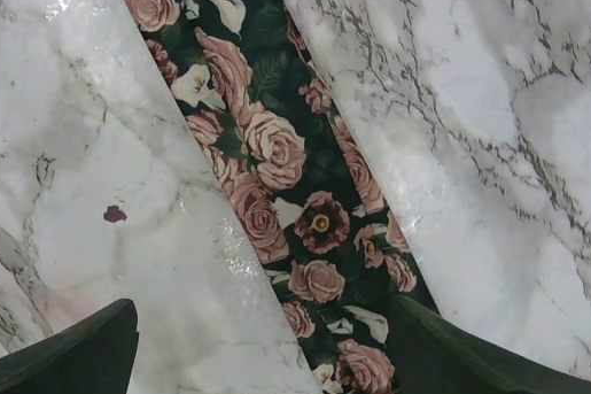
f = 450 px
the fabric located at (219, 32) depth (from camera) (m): 0.162
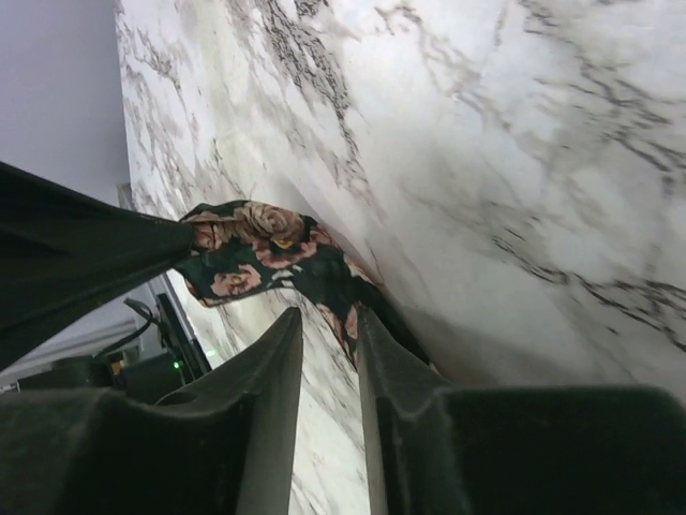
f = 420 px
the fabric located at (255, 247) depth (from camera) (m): 0.162
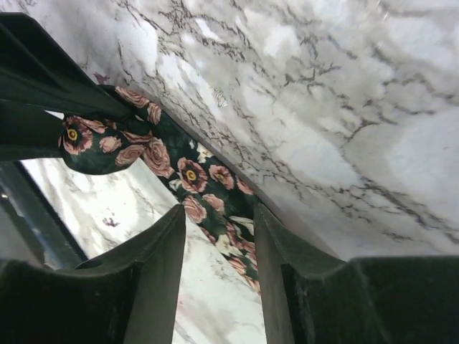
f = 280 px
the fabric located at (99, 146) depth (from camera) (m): 0.165
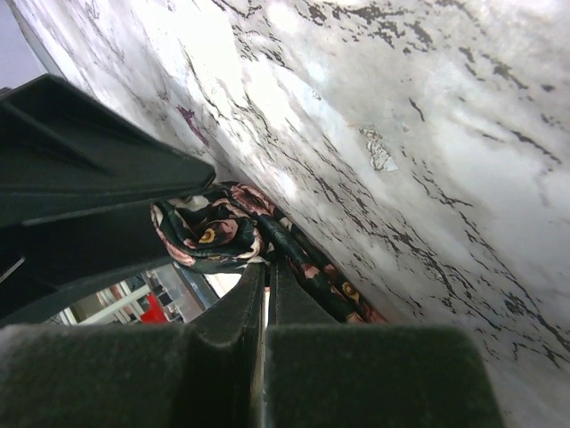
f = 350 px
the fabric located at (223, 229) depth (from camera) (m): 0.132
